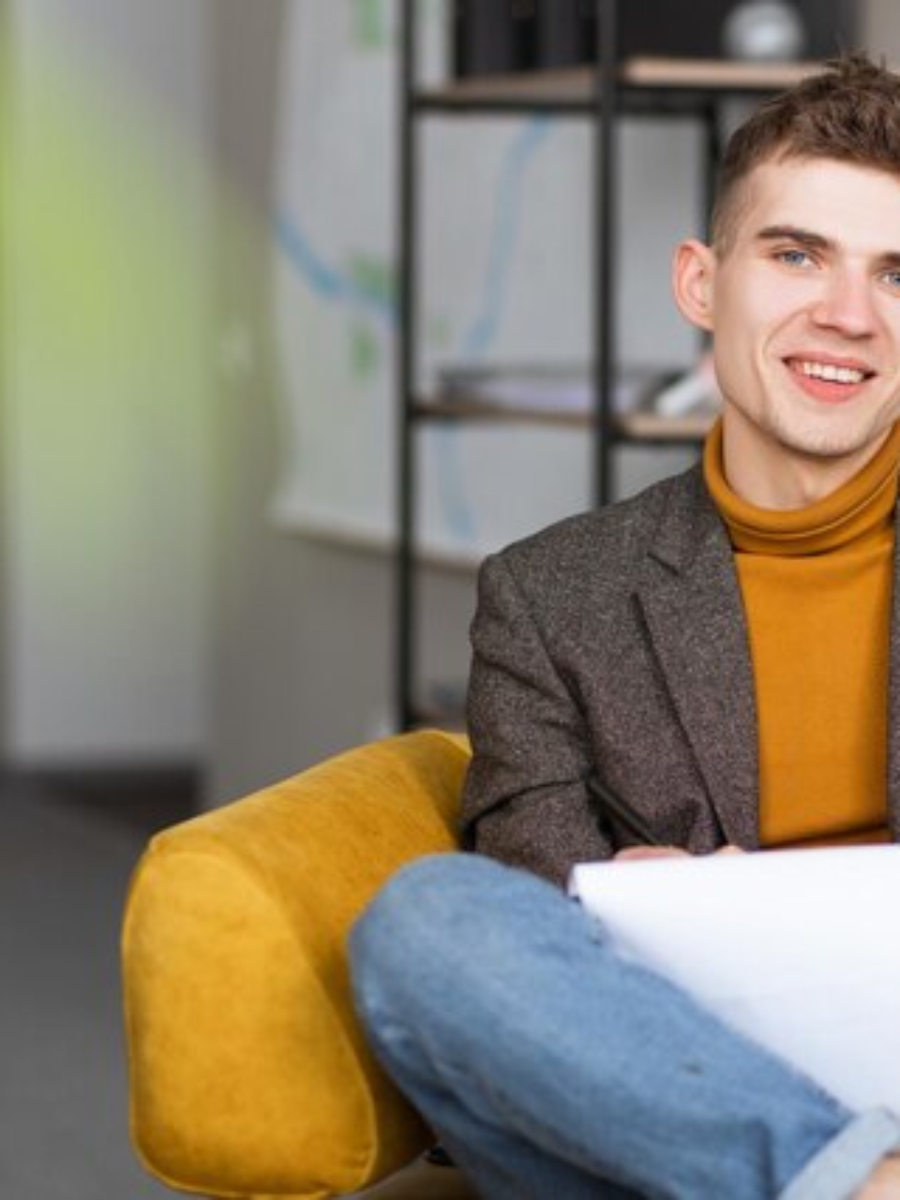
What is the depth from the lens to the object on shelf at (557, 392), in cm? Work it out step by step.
Edge pixels: (434, 381), (673, 381)
Real span across the view ≈ 33.3 cm
Span in the image = 673 - 434 = 239 px
Focal length ≈ 2900 px
Distance = focal length · real span / span in the image = 2900 · 33.3 / 239 = 404.1 cm
